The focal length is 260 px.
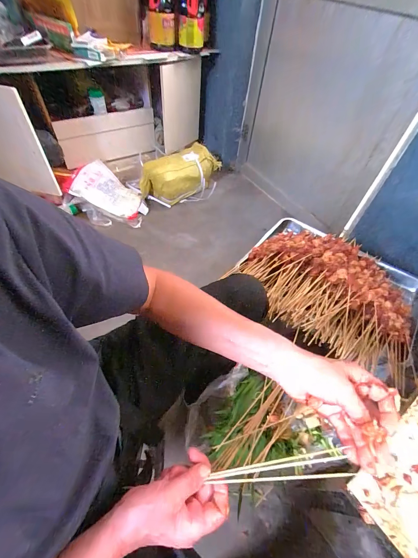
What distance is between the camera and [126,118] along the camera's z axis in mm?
1172

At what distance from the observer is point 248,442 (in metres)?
0.48

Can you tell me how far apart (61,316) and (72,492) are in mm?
199

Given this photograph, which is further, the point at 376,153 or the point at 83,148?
the point at 83,148

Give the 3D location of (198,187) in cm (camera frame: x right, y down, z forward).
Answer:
(-5.3, -47.8, 134.1)

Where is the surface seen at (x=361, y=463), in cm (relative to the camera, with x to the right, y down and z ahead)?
(16.8, 20.3, 28.2)

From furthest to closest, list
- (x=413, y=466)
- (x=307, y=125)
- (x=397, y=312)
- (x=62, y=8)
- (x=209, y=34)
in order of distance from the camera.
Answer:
(x=307, y=125), (x=209, y=34), (x=62, y=8), (x=397, y=312), (x=413, y=466)

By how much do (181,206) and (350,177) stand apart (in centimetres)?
78.0

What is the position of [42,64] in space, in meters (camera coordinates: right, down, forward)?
(-0.550, -0.707, 0.845)

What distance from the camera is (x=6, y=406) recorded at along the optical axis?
19.1cm

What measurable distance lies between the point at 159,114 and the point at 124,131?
0.19 metres

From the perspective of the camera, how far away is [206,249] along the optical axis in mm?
1254

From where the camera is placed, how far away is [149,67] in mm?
1055

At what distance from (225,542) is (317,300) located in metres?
0.62

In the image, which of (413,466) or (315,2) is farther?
(315,2)

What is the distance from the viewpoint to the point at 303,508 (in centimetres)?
62.1

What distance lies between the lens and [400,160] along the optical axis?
0.88 m

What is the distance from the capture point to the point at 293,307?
0.60m

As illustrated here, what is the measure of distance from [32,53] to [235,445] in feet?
4.15

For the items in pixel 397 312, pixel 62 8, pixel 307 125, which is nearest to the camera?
pixel 397 312

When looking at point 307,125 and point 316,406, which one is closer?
point 316,406

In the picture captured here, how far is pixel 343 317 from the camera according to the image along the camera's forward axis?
2.012 ft

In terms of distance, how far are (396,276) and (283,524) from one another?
0.73 metres
